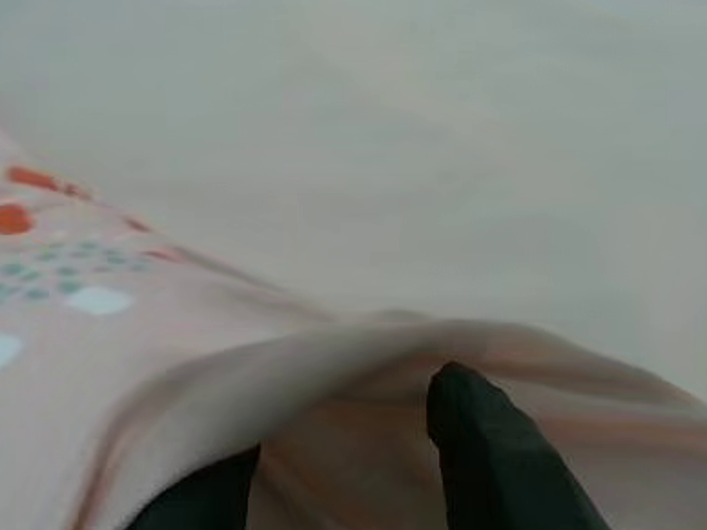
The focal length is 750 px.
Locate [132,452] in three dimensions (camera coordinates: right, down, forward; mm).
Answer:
(-23, 19, 74)

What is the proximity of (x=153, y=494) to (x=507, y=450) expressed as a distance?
0.128 ft

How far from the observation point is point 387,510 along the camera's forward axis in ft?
0.35

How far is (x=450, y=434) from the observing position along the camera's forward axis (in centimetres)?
9.4

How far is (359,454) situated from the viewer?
0.10 meters

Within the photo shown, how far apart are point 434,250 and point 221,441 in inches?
11.59

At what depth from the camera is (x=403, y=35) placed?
0.45m

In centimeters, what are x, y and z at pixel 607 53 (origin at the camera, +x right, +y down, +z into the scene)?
(13.2, -11.0, 40.6)

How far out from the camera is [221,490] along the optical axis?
7.2 centimetres

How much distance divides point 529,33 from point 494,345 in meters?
0.36

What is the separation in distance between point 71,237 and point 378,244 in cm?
17.1

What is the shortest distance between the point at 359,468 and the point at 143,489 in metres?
0.04

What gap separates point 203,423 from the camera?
0.08 metres

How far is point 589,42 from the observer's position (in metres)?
0.41

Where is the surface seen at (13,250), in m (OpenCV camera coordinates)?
(-0.108, -0.005, 0.228)

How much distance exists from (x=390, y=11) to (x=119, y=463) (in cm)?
42.6

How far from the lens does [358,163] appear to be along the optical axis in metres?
0.40

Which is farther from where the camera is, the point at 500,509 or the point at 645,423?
the point at 645,423

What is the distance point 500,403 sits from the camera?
94 millimetres
